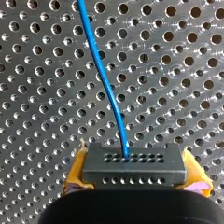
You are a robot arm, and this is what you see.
So how far is pixel (125, 86) from the black connector near (133, 163) in inches? Leave out the unit.
Answer:
6.4
Looking at this photo, would you say pixel (7, 170) is nearer to the camera than pixel (108, 184)? (yes/no)
Answer:
no
Out of the black connector near (133, 163) and pixel (219, 33), which is closer in?
Answer:
black connector near (133, 163)
Judging from the image, how far is pixel (101, 45) from pixel (138, 77) in inches? Leave out the unit.
Answer:
1.7
